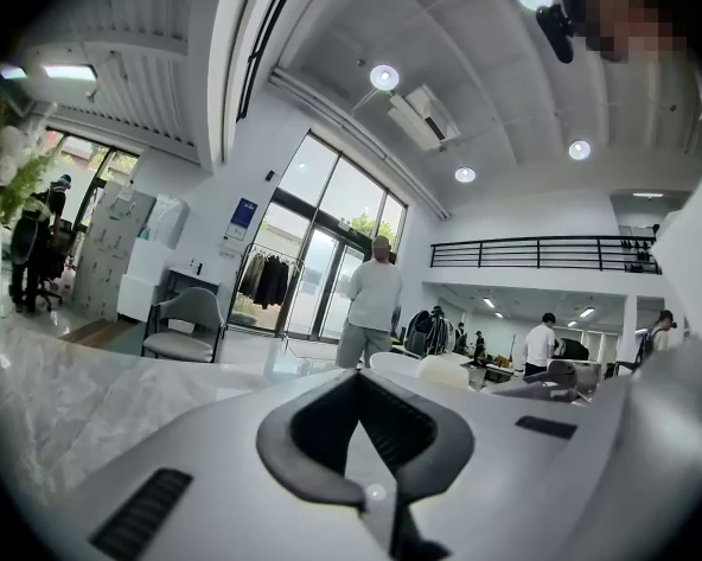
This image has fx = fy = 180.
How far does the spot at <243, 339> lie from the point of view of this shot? 2.56 meters.
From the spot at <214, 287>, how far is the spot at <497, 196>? ~6.90 meters
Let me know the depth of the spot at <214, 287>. 2.31 meters.
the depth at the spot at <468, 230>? It's about 4.45 meters away.
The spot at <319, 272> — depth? The depth is 3.65 meters.
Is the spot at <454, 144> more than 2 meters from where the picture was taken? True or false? True
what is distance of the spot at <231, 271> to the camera 2.51 meters.
